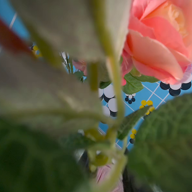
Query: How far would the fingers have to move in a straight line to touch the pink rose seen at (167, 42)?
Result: About 9.2 cm.
